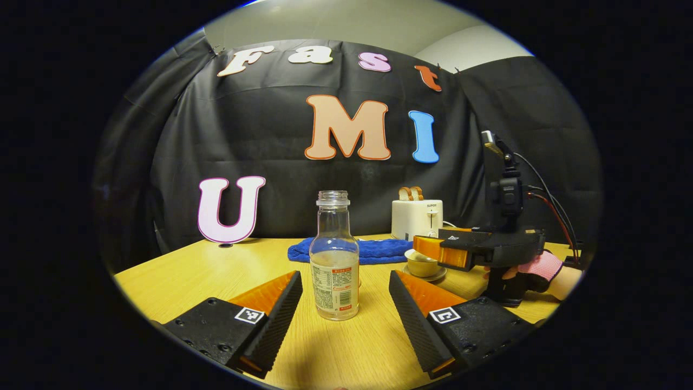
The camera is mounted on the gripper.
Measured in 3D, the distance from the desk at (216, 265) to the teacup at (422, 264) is 0.441 m.
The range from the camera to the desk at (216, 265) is 0.297 m.
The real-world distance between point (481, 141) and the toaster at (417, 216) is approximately 0.666 m.
